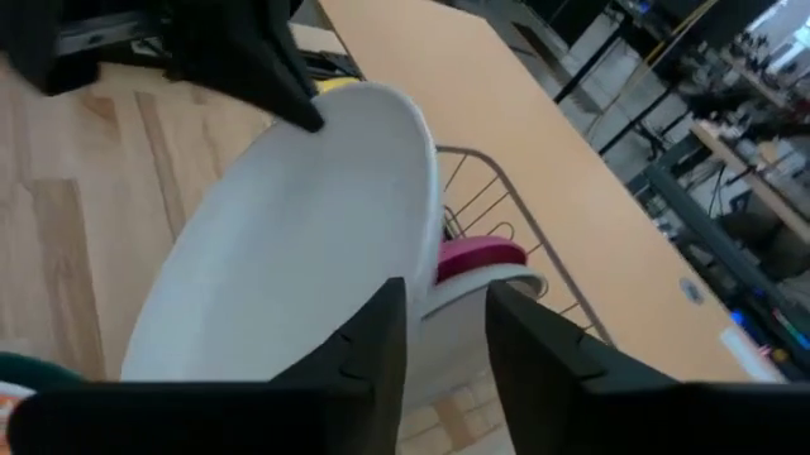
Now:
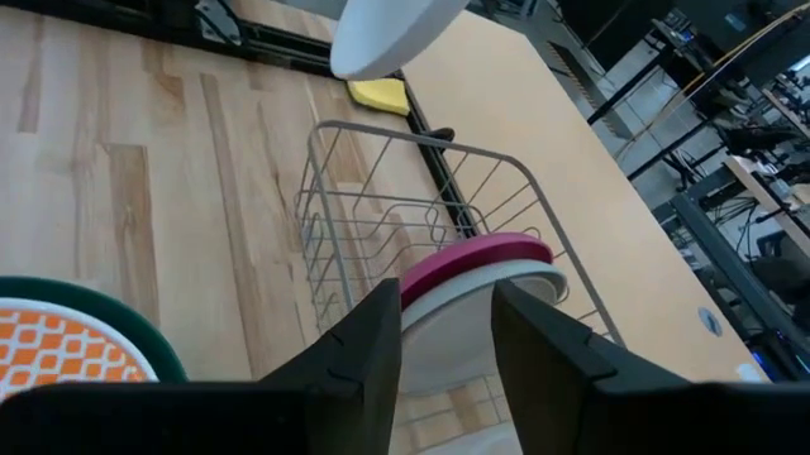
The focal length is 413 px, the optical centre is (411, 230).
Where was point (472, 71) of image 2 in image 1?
[432, 61]
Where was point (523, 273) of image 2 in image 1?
[495, 281]
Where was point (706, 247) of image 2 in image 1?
[681, 213]
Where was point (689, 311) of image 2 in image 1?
[670, 284]
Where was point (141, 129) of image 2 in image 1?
[68, 160]
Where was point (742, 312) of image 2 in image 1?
[720, 273]
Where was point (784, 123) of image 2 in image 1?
[743, 84]
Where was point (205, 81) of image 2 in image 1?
[141, 99]
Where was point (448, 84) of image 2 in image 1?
[408, 76]
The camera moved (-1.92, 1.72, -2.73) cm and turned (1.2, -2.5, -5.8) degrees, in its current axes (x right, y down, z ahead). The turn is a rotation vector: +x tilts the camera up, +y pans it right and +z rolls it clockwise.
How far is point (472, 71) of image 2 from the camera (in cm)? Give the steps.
Match in image 1: (432, 61)
Lens distortion: small
Corrected for the turn = (432, 61) rotated by (-1.2, 2.5, 5.8) degrees = (466, 74)
Parallax in x = 466 - 472 = -6 px, too small to triangulate
Depth by eye ≈ 105.4 cm
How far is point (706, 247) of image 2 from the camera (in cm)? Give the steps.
Match in image 1: (681, 213)
Lens distortion: small
Corrected for the turn = (681, 213) rotated by (-1.2, 2.5, 5.8) degrees = (707, 250)
Parallax in y = 250 - 247 = 3 px, too small to triangulate
Depth by eye ≈ 221.1 cm
